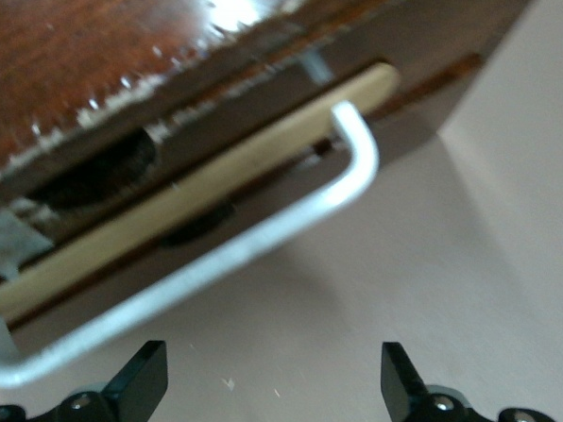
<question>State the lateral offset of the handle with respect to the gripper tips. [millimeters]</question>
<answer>Left 88 mm.</answer>
